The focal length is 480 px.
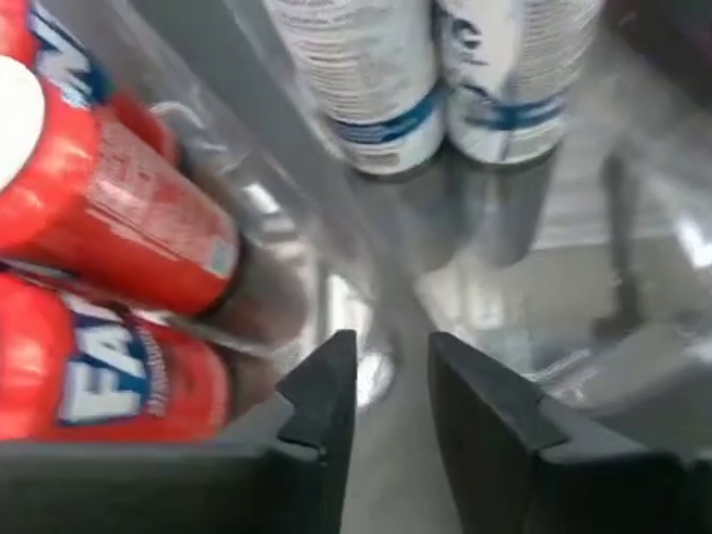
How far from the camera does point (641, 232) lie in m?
0.214

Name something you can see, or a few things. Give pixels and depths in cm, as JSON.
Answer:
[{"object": "red cans", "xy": [66, 195], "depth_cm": 14.1}]

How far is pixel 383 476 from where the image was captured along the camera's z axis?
0.209 m

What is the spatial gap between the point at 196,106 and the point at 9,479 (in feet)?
0.989

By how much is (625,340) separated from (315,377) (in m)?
0.175

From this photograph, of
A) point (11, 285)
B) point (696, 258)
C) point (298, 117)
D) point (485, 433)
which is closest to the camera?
point (485, 433)

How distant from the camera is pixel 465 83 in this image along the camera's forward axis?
18.5 cm

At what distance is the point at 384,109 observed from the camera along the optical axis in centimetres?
19.1

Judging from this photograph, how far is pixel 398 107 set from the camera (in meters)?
0.193

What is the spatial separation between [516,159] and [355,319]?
0.356 feet

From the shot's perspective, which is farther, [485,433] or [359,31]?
[359,31]

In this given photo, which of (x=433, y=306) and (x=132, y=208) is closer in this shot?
(x=132, y=208)

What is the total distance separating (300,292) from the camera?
246 mm

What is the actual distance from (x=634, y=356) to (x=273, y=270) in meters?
0.172

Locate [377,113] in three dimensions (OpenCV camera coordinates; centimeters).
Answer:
(0.9, -6.2, 19.4)

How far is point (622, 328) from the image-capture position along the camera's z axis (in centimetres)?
20.5

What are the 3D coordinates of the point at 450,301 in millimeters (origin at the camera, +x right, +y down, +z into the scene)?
(44, 16, 227)

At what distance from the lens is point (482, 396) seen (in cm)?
7.4
